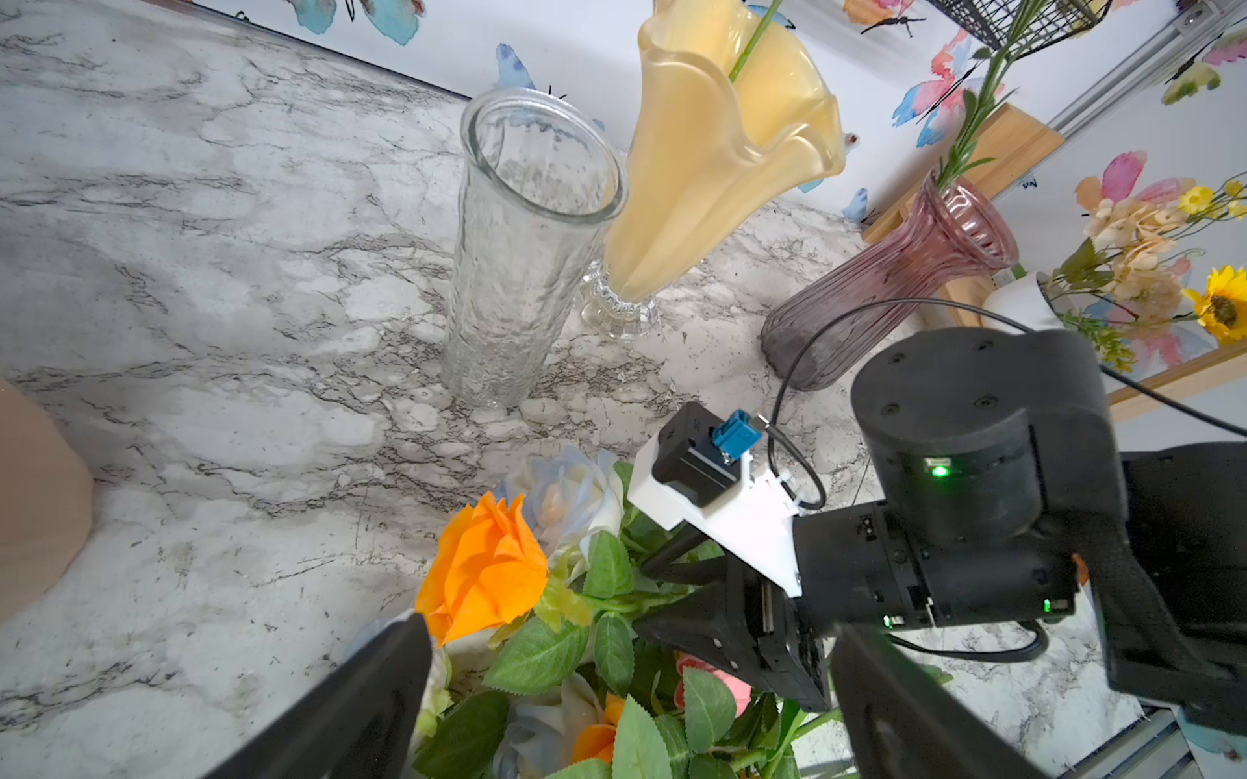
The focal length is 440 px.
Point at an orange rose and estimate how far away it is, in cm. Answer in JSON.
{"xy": [482, 585], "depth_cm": 19.6}
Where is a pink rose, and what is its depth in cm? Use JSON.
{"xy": [742, 693], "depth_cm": 22.0}
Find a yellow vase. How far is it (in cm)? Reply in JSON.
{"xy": [729, 144], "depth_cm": 22.8}
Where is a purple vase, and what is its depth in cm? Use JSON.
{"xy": [955, 239], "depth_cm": 32.8}
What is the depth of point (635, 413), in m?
0.40
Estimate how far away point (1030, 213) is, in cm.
66.8
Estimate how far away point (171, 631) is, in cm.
22.7
